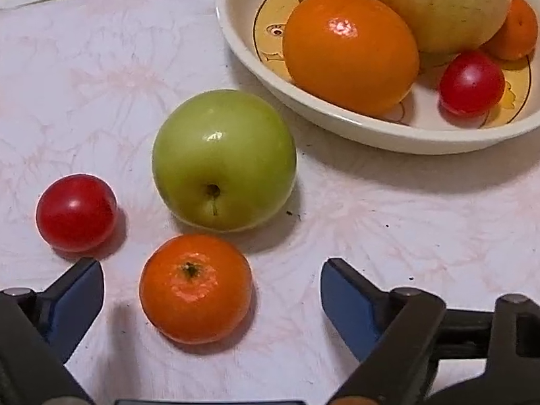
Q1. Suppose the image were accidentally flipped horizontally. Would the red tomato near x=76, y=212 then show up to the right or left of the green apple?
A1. Right.

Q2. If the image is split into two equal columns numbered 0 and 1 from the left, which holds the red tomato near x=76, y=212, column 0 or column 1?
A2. Column 0.

